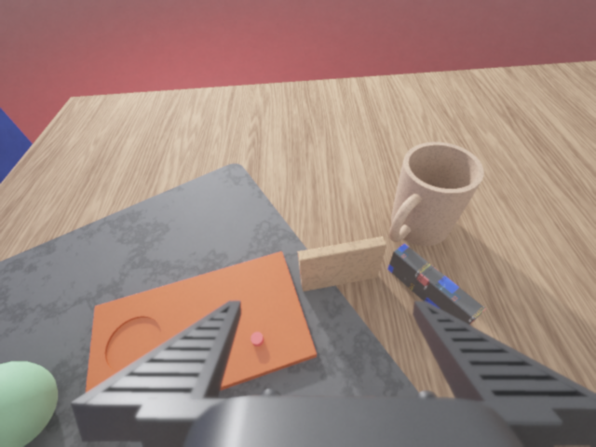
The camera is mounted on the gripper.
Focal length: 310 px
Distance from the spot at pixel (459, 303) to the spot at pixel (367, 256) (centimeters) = 9
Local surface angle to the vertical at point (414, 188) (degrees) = 0
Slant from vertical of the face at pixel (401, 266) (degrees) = 0
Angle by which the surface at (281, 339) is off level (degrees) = 0
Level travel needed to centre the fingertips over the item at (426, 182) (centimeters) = 22
